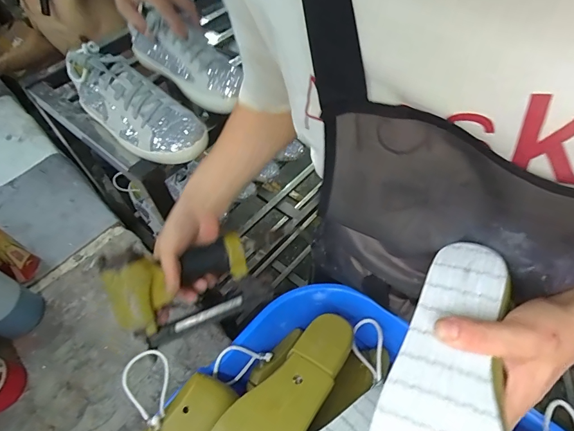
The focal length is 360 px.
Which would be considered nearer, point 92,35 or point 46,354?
point 46,354

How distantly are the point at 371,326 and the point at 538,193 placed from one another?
0.334 m

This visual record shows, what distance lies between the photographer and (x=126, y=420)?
577 millimetres

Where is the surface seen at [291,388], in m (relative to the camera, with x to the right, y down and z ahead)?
(0.005, 0.197, 0.409)

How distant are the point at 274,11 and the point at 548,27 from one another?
14.8 centimetres

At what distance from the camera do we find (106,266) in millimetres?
400

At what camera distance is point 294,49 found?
0.229 meters

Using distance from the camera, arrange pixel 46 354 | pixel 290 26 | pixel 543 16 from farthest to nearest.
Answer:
1. pixel 46 354
2. pixel 290 26
3. pixel 543 16

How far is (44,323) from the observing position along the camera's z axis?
26.63 inches

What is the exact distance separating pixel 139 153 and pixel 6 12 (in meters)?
1.755

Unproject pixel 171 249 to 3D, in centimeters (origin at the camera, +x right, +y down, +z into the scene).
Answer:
(-13.6, 4.1, 42.2)

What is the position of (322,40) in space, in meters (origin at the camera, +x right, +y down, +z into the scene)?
(0.021, -0.103, 0.211)

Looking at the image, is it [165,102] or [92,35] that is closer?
[165,102]

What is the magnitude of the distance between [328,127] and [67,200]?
80.5cm

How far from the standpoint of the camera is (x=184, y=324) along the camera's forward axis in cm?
45.5

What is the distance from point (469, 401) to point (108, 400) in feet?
1.907

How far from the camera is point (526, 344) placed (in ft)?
0.791

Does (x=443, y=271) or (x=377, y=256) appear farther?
(x=377, y=256)

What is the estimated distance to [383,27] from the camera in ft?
0.628

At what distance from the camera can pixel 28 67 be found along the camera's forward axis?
1051mm

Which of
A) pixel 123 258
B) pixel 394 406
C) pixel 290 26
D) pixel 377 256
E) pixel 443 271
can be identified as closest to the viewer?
pixel 290 26

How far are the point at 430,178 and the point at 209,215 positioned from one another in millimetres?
287

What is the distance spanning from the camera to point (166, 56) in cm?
51.0
